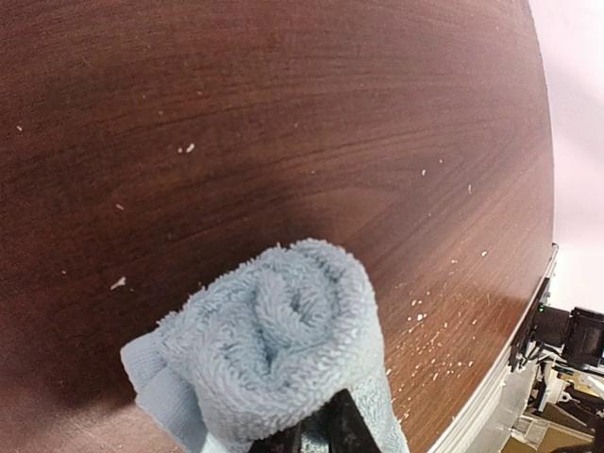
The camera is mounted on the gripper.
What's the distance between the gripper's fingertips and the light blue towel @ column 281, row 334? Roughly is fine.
4cm.
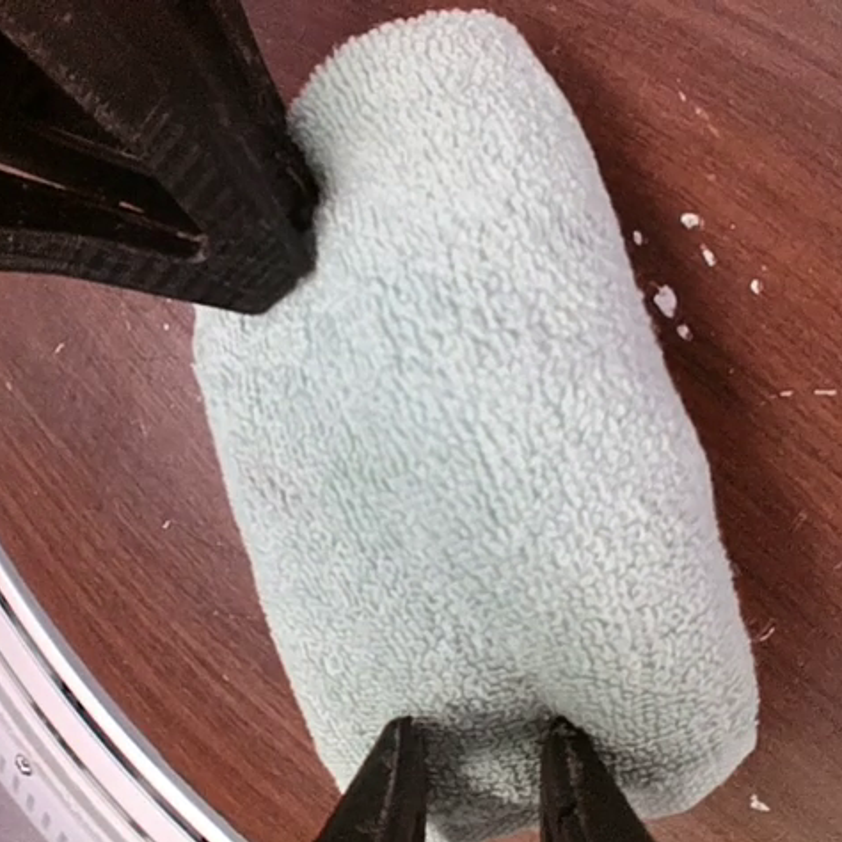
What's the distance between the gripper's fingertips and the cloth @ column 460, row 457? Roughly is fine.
5cm.
